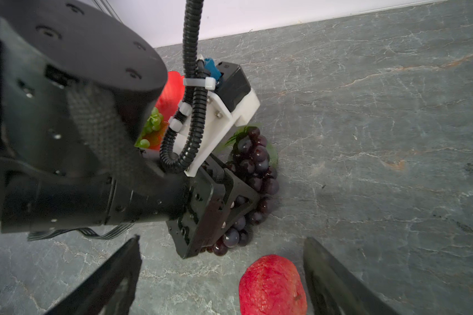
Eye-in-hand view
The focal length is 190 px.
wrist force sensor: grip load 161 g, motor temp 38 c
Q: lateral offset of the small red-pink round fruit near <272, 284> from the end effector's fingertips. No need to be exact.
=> Right: 41 millimeters.
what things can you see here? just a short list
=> robot arm, grapes, red fruit, grey surface
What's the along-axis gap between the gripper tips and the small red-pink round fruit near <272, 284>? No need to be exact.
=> 22 millimeters.
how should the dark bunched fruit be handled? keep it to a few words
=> gently, so it doesn't get squashed
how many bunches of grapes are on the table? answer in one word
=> one
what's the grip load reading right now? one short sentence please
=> the grip load is 161 g.
